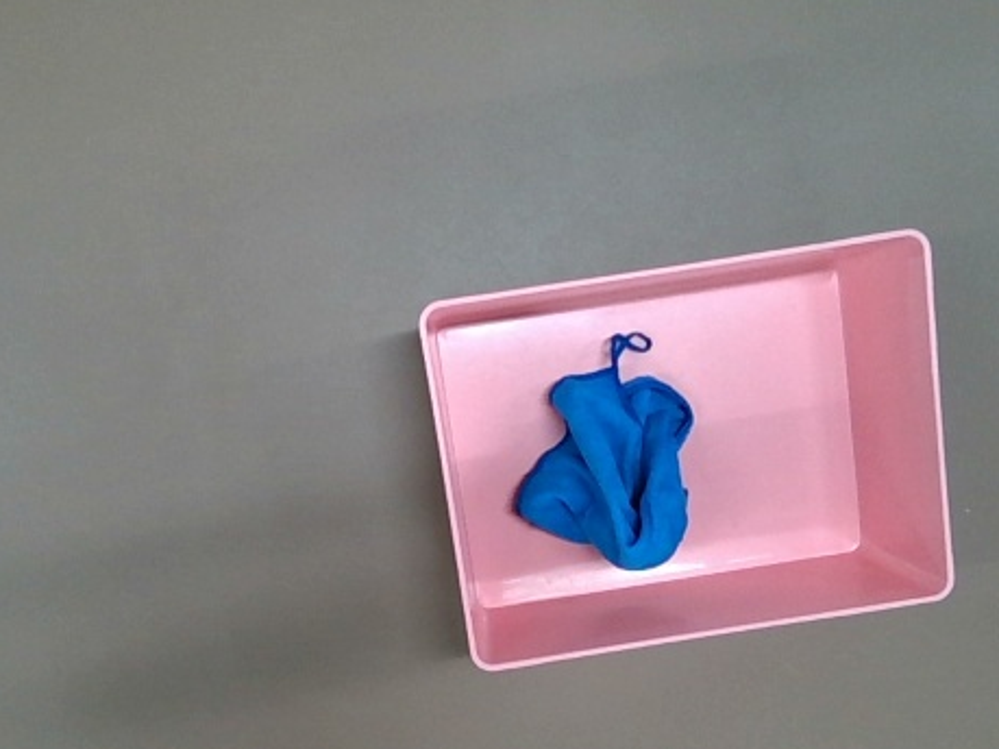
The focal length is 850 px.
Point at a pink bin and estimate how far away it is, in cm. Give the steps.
Location: (797, 349)
Endpoints: (446, 488), (939, 413)
Size in pixels = sqrt((939 - 446)**2 + (488 - 413)**2) = 499 px
Real size ~ 33.4 cm
Depth = focal length * real size / size in pixels = 850 * 33.4 / 499 = 56.9 cm
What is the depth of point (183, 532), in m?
0.64
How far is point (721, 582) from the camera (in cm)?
63.0
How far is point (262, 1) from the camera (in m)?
0.58
